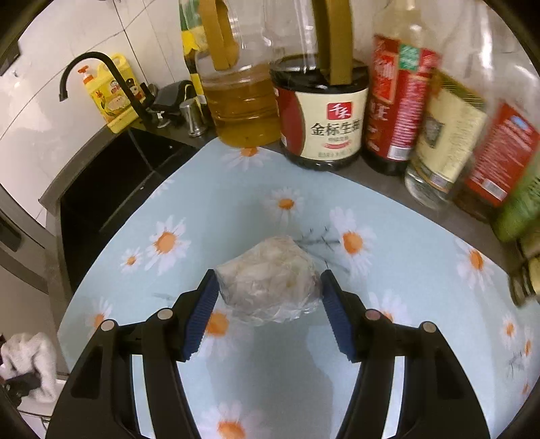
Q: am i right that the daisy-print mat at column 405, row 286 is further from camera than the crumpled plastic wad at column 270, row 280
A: Yes.
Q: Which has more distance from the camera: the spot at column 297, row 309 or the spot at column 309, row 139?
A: The spot at column 309, row 139.
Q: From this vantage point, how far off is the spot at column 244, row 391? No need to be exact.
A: 119 millimeters.
